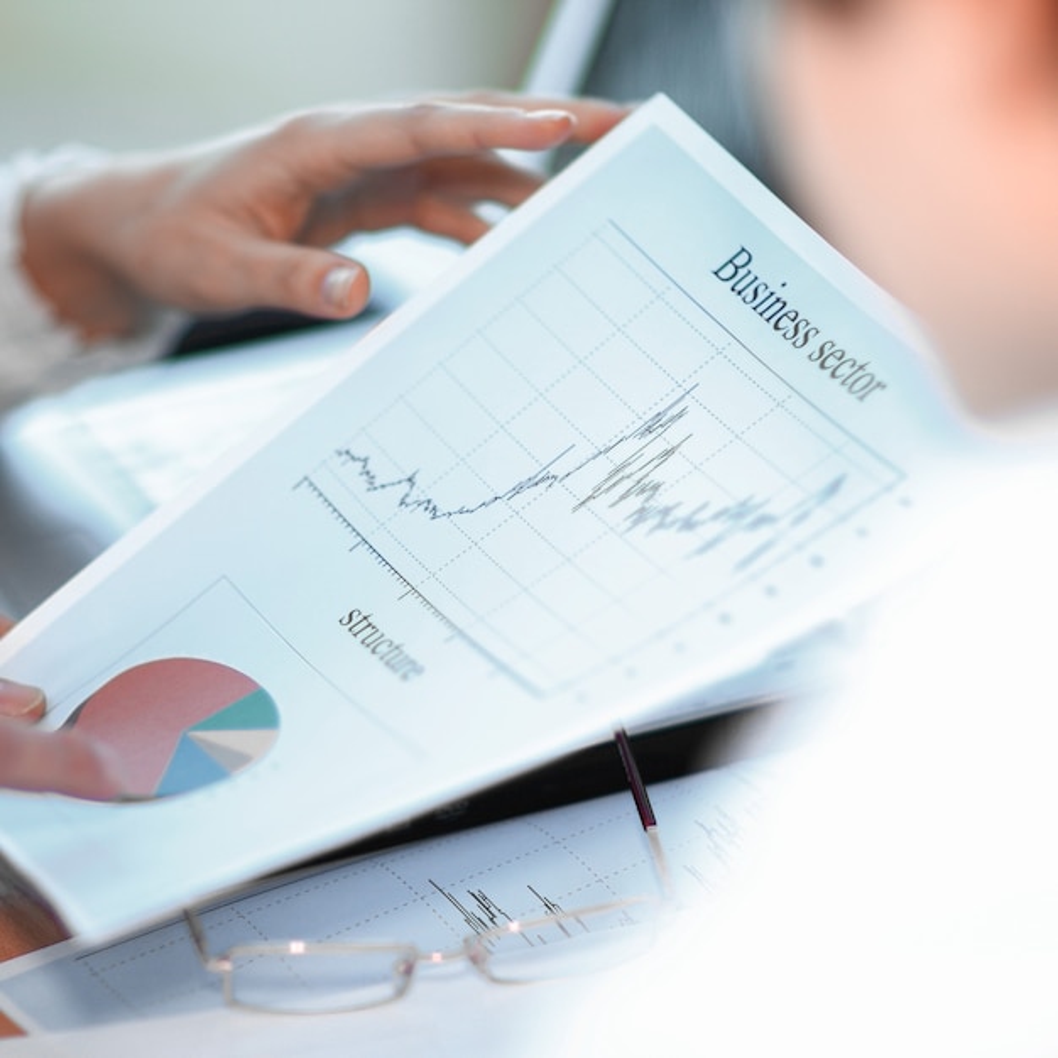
how long the eyeglasses seen at (482, 952) is? Round it. Spell it out.

thirteen centimetres

